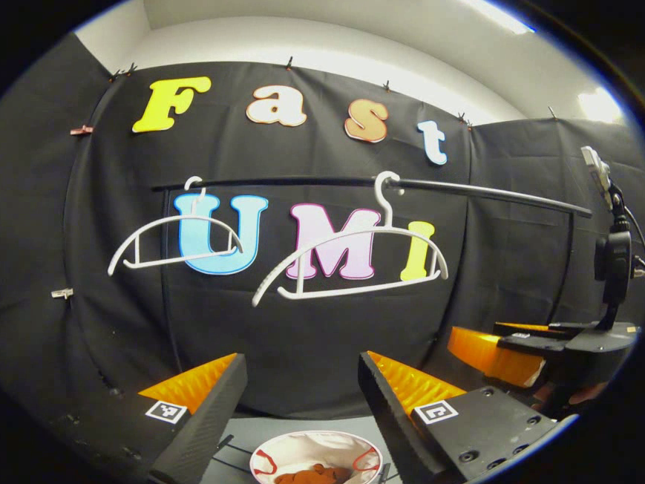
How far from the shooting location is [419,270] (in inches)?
37.48

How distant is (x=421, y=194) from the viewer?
930 mm

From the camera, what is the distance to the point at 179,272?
2.243 ft

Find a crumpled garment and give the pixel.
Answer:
[315, 479]

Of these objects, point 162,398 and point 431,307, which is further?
point 431,307

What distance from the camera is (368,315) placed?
89.4 cm

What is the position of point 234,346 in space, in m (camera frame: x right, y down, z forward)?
(-0.320, 0.440, 0.757)

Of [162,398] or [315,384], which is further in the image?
[315,384]

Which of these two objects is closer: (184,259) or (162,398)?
(162,398)

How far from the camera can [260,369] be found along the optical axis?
794 mm

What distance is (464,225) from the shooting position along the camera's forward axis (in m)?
1.024

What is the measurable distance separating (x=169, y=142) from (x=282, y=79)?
539 mm

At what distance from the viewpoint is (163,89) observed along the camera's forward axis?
595 millimetres

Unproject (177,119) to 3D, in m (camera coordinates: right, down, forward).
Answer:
(-0.518, -0.520, 0.645)

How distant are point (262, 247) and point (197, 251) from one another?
22.3 centimetres

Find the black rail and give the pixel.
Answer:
(496, 193)

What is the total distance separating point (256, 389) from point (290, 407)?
22.9 cm

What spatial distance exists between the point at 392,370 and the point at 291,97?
3.262 feet

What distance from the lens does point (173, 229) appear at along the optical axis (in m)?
0.673
